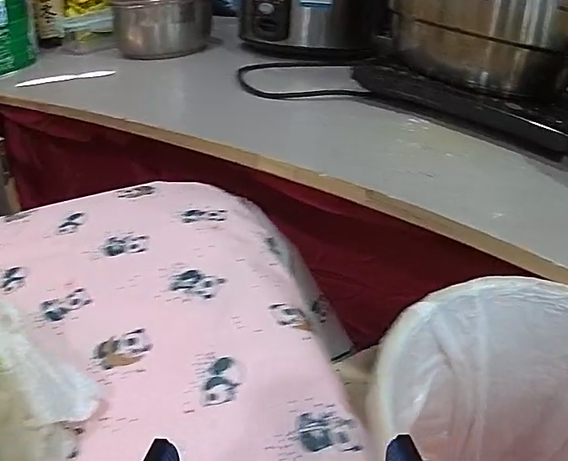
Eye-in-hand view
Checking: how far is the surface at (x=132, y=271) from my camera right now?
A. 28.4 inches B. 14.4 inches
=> B
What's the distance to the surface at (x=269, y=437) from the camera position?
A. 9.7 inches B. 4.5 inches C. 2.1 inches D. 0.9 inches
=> A
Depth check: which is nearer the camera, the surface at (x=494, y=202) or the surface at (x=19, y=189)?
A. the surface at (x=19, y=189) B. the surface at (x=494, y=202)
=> B
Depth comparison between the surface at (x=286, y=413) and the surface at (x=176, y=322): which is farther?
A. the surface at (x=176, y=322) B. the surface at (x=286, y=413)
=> A
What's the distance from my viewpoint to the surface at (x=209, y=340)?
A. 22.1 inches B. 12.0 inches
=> B
